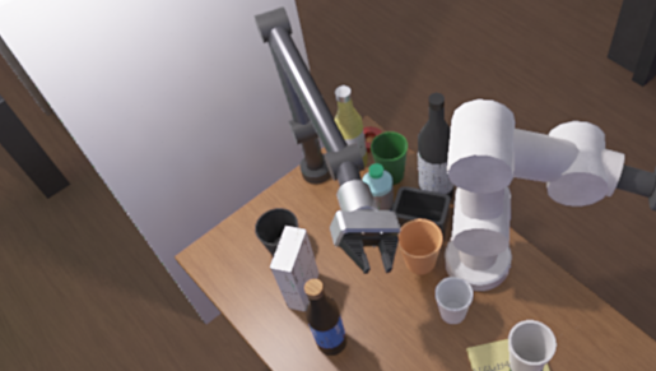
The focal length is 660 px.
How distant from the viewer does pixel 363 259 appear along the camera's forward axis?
1058 mm

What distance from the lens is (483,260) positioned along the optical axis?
1.240 metres

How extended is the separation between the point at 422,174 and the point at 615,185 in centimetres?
40.6

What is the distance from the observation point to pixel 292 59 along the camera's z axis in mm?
1244

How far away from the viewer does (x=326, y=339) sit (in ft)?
3.906

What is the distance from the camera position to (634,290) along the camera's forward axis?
1998mm

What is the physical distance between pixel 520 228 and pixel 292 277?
4.008 ft

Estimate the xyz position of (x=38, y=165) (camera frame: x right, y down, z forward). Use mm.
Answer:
(-1018, -71, 2427)

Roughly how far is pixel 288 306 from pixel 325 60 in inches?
65.39

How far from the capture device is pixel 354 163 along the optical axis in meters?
1.190

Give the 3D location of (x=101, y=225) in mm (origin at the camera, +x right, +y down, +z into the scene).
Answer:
(-811, 143, 2441)

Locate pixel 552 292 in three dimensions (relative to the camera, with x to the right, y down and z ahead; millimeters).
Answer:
(445, 212, 1263)

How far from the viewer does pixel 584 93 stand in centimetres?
249.6

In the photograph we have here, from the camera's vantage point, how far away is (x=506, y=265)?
127.3 cm

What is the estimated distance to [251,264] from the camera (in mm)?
1399
